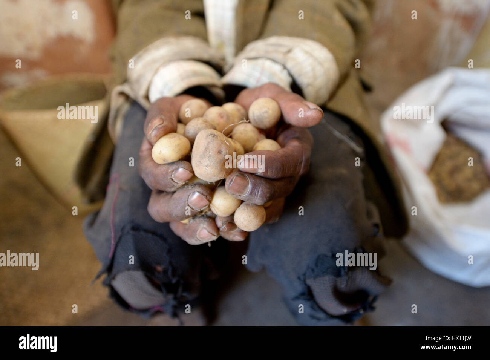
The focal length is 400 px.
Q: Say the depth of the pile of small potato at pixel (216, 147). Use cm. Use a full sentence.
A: The z-distance from the camera to the pile of small potato at pixel (216, 147) is 43.5 cm.
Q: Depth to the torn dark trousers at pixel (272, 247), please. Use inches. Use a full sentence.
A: From where the picture was taken, the torn dark trousers at pixel (272, 247) is about 23.1 in away.
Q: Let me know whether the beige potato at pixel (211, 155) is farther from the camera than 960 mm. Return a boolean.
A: false
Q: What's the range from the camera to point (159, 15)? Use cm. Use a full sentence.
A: In camera coordinates, point (159, 15) has a depth of 69.6 cm.
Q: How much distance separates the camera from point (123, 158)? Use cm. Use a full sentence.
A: Measured from the camera, point (123, 158) is 62.8 cm away.
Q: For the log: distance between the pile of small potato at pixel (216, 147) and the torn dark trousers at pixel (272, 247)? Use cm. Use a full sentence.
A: The direct distance between the pile of small potato at pixel (216, 147) and the torn dark trousers at pixel (272, 247) works out to 21.5 cm.
